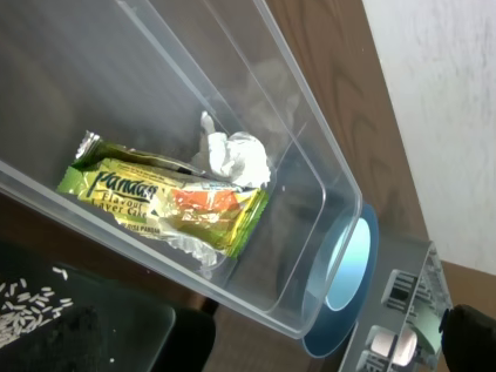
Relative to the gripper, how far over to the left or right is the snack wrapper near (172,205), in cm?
left 6.7 centimetres
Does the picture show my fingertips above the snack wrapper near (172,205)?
no
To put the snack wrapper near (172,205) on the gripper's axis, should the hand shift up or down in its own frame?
down
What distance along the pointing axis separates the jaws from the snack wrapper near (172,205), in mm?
159 millimetres
